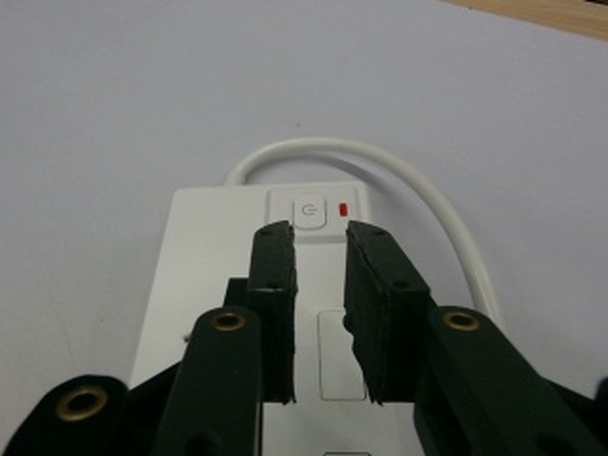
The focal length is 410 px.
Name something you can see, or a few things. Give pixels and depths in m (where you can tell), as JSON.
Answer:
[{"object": "cord", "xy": [413, 175]}, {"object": "red light", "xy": [344, 208], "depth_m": 0.167}, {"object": "white raised rectangle", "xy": [341, 352], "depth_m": 0.134}, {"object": "power button", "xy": [308, 209], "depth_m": 0.167}]

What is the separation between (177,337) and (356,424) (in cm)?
6.4

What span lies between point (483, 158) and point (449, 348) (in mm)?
177

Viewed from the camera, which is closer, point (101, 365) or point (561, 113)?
point (101, 365)

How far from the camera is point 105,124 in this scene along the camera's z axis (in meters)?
0.249

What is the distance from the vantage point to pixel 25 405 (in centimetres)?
15.0

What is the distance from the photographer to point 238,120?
0.244 m

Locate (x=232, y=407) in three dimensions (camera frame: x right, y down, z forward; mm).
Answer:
(-9, 23, 53)

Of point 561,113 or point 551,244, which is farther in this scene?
point 561,113

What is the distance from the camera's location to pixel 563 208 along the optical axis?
0.195m

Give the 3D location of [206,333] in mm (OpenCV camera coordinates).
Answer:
(-16, 18, 68)

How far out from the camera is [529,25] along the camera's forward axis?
289 mm

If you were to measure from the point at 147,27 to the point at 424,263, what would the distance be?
0.284 m

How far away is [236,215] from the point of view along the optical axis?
0.170 m

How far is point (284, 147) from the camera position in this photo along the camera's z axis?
0.214 m

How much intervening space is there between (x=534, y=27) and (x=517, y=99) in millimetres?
84

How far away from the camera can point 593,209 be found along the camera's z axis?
19.4 centimetres

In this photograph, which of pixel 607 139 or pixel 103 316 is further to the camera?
pixel 607 139
